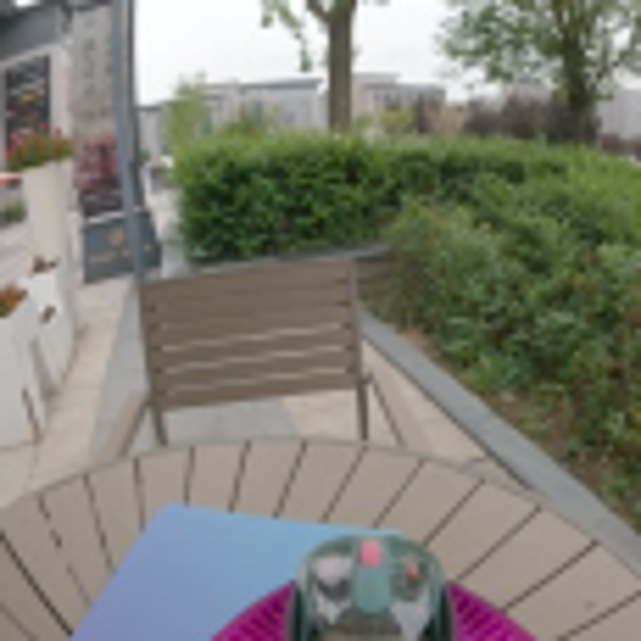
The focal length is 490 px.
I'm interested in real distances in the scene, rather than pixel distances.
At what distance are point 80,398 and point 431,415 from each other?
1890mm

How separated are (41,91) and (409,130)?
16.849 ft

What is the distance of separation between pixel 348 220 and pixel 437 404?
190.7 cm

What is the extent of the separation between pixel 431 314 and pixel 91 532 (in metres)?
2.316

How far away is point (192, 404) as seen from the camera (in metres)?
1.029

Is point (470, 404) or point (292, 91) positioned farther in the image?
point (292, 91)

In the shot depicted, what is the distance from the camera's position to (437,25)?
4.840 meters

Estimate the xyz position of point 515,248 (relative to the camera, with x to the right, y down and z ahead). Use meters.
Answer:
(1.009, -0.412, 2.420)

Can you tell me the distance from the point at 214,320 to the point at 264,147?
260.1cm

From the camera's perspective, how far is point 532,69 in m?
4.931

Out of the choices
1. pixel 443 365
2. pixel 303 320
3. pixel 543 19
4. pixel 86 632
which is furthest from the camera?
pixel 543 19

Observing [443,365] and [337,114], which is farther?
[337,114]

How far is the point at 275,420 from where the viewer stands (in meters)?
2.064

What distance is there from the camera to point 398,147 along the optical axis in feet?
11.755

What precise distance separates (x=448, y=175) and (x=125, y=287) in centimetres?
324.2

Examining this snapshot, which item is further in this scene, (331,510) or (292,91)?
(292,91)

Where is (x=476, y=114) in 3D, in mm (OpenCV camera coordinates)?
(1801, -2598, 5389)

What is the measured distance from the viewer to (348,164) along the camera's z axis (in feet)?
11.422

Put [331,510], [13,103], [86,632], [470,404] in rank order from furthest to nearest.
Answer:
1. [13,103]
2. [470,404]
3. [331,510]
4. [86,632]

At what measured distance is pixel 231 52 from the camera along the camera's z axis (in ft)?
16.662

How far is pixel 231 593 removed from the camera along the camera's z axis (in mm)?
364

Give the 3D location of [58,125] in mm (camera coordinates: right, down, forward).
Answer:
(-3529, -2754, 5428)

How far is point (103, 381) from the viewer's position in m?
2.658
